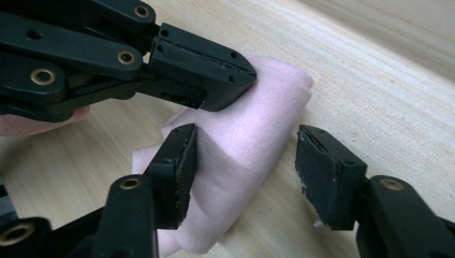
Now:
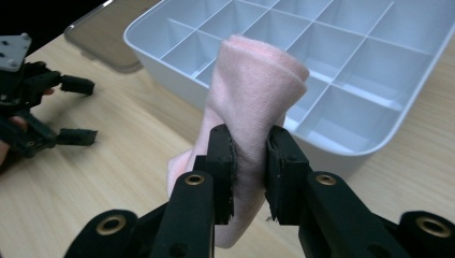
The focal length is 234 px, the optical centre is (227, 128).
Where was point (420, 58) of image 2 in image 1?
out of view
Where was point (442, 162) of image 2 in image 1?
out of view
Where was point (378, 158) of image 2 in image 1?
out of view
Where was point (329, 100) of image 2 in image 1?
out of view
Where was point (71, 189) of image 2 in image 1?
[117, 131]
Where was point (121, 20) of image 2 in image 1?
out of view
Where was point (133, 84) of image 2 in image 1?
out of view
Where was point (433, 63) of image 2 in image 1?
out of view
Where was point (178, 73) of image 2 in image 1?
out of view
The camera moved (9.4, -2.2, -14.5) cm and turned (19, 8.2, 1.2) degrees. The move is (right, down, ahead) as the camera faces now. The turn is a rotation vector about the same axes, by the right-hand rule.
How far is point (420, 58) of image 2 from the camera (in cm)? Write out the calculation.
Same point in image 1: out of view, so can't triangulate
Estimated depth ≈ 22.1 cm
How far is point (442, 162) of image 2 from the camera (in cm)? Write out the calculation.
Same point in image 1: out of view, so can't triangulate
Estimated depth ≈ 22.1 cm
